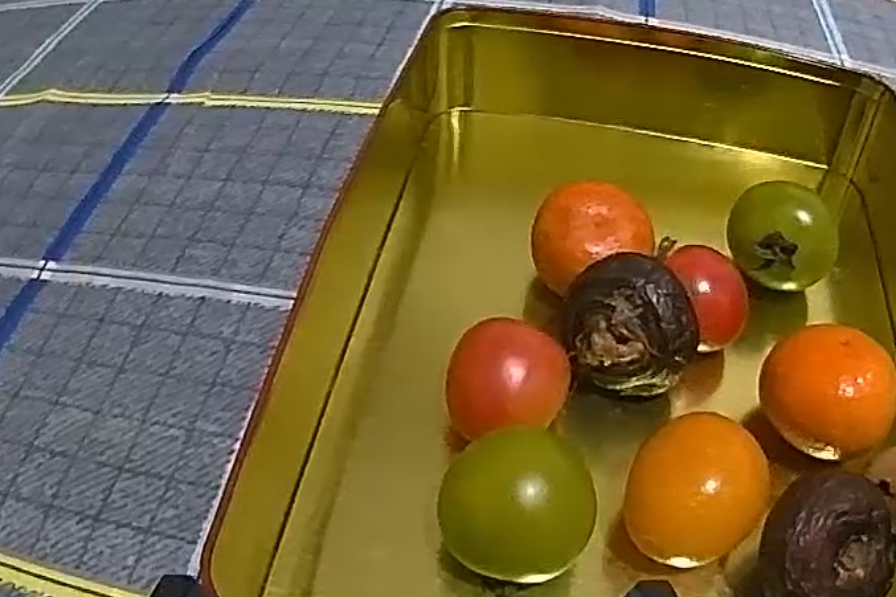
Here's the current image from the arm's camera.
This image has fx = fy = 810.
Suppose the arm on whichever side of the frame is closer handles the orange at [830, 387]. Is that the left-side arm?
no

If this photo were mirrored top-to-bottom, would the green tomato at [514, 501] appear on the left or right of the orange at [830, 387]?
left

